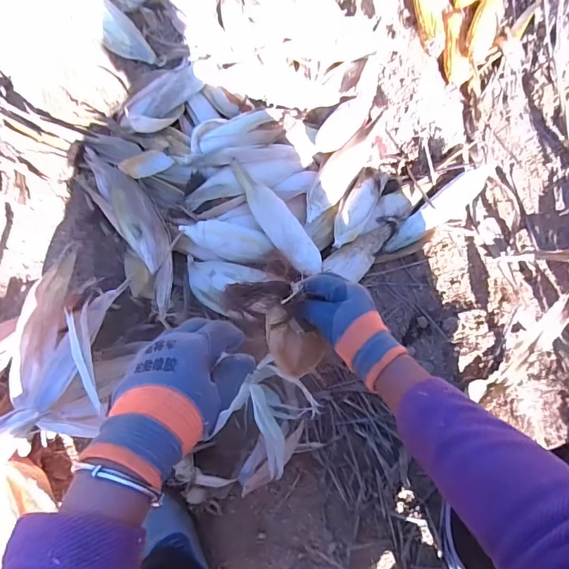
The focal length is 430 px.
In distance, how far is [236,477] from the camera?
67.6 centimetres

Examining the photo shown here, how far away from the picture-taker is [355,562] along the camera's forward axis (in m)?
0.64

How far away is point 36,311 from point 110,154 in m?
0.34

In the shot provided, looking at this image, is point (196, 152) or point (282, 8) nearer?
point (196, 152)

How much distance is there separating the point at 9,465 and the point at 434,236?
0.73m

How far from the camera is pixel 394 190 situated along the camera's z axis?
30.84 inches

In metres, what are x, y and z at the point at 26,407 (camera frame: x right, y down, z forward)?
(-0.335, 0.160, 0.562)

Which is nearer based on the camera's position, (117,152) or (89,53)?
(117,152)

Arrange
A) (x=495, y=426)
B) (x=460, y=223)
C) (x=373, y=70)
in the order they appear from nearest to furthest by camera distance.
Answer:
1. (x=495, y=426)
2. (x=460, y=223)
3. (x=373, y=70)

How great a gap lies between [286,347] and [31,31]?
910 millimetres

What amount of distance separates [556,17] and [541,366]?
2.095ft

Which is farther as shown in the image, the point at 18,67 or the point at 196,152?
the point at 18,67

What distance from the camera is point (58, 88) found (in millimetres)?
846

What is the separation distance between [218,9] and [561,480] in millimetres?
1002

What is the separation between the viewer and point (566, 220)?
776mm

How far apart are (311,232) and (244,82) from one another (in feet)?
1.17

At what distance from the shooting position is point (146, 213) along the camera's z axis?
2.353ft

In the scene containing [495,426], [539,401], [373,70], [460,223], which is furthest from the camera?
[373,70]

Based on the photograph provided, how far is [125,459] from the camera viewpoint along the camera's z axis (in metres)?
0.26

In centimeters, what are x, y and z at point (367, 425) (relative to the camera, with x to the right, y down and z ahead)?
(13.7, 23.3, 71.4)

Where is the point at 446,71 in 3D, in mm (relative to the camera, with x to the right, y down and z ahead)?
(323, -424, 861)

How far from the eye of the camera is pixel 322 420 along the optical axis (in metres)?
0.71

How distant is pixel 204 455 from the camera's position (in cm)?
68.3
